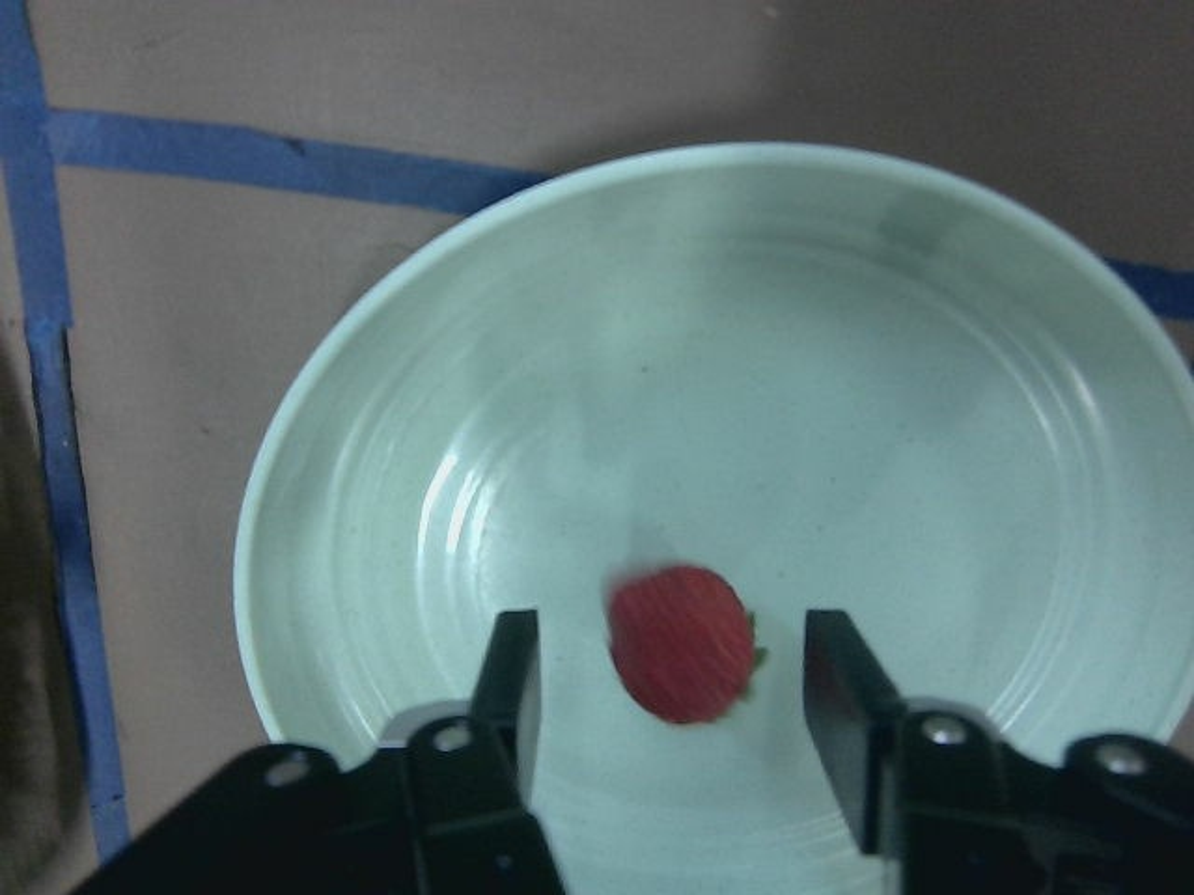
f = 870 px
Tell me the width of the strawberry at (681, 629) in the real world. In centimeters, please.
3.3 cm
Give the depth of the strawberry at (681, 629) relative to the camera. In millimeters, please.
Its depth is about 194 mm.
